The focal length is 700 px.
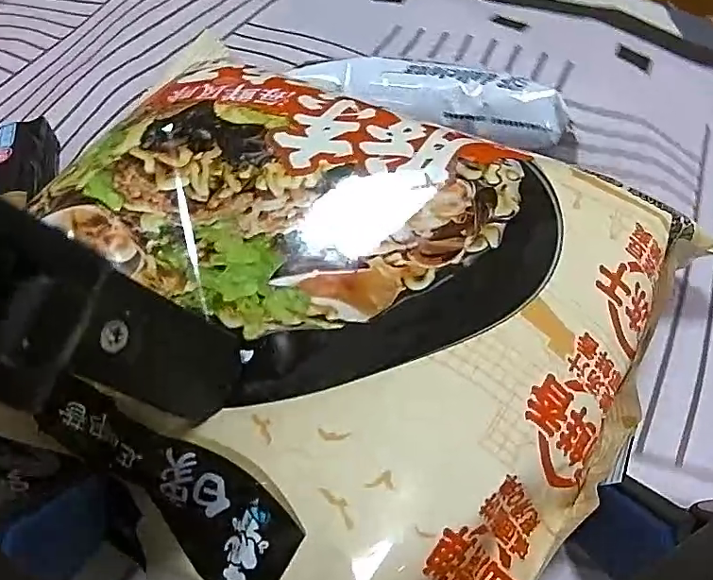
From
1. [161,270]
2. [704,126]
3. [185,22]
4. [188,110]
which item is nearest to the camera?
[161,270]

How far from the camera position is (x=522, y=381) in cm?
11.5

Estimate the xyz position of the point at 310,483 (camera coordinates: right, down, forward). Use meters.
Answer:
(-0.007, 0.029, 0.105)

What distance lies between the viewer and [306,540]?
0.331ft

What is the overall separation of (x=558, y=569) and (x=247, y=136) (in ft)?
0.377

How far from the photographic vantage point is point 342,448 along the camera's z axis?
0.108 m

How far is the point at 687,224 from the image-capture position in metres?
0.159

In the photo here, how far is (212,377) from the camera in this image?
0.110 m

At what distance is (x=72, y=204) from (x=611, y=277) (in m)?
0.112

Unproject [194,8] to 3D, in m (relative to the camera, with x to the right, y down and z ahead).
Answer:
(-0.072, -0.127, 0.294)

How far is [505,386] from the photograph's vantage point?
4.48 inches

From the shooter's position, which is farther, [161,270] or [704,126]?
[704,126]

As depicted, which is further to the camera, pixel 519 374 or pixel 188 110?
pixel 188 110

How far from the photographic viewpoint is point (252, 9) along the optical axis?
294 mm

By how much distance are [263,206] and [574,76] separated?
6.86 inches

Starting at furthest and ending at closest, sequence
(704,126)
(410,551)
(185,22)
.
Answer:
(185,22) → (704,126) → (410,551)

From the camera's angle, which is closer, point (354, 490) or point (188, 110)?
point (354, 490)

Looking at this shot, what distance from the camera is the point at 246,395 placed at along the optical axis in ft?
0.376

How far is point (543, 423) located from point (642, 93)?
0.633 ft

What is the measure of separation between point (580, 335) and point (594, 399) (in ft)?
0.039

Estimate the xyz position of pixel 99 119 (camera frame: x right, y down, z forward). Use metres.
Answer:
(-0.093, -0.062, 0.239)

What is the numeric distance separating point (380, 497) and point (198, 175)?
77 mm

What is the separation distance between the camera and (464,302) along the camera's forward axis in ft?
0.401
